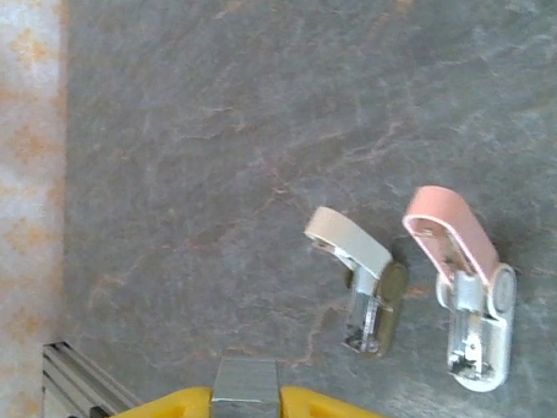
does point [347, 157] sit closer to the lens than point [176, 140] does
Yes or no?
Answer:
yes
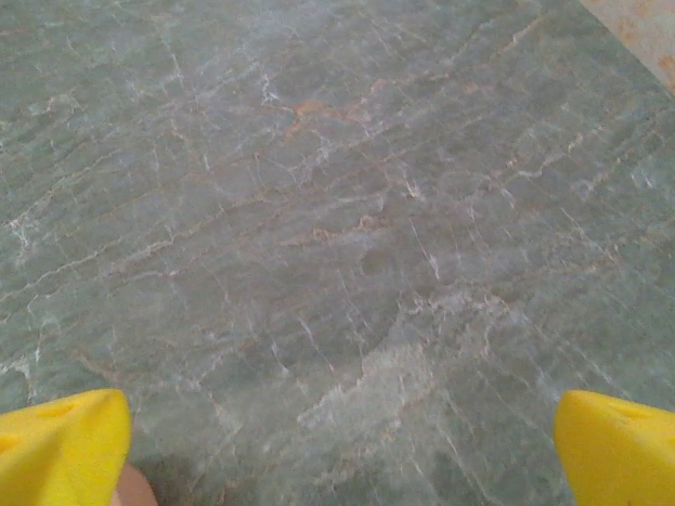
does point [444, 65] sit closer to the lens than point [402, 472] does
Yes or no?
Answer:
no
